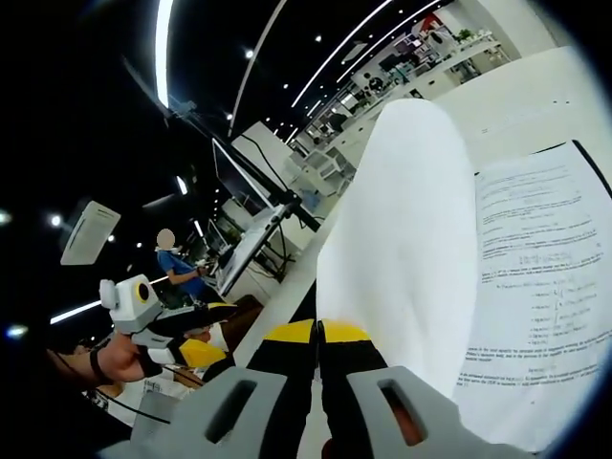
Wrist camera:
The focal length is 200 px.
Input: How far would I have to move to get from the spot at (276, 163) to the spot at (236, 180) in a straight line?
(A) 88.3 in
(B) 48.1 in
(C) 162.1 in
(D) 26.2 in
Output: C
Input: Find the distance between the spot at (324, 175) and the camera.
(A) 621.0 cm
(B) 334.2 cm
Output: B
